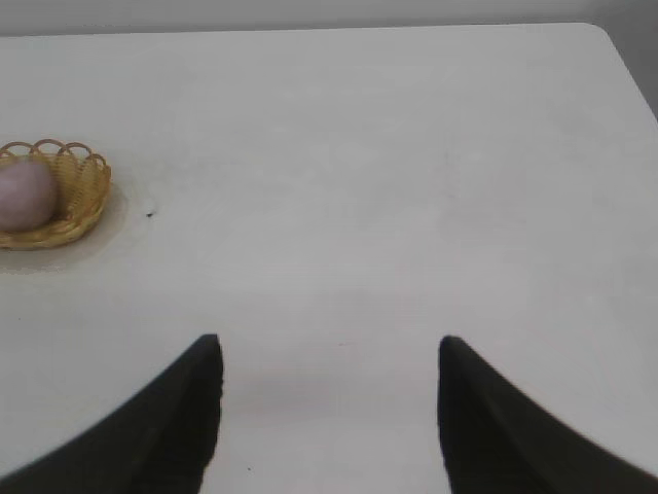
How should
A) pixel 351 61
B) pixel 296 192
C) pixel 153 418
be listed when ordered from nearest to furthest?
pixel 153 418 < pixel 296 192 < pixel 351 61

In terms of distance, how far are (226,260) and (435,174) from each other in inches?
7.13

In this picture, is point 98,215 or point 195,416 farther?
point 98,215

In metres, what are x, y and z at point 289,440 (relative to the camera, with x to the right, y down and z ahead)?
(-0.024, 0.115, 0.297)

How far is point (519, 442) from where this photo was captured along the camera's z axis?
7.9 cm

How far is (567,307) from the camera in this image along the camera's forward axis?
348 mm

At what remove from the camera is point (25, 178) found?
1.243ft

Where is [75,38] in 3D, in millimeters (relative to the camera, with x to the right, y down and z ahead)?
(-280, -215, 581)

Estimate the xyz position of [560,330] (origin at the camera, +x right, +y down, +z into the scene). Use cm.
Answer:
(14.5, 6.0, 33.7)

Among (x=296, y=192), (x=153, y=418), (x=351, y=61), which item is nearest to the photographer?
(x=153, y=418)

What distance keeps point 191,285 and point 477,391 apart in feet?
0.981

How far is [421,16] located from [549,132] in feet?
0.736

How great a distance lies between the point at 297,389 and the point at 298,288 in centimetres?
7.2

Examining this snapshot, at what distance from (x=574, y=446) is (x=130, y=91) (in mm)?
523

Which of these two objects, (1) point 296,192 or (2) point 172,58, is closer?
(1) point 296,192

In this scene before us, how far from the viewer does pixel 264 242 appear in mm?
390

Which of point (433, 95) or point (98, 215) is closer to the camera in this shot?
point (98, 215)

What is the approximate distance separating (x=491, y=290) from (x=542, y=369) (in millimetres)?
60

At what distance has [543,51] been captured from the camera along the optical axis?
0.536 meters

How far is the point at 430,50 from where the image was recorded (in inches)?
21.44

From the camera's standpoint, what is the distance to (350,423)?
0.303 metres

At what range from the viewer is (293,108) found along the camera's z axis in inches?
19.30

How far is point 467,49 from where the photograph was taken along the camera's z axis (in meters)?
0.544
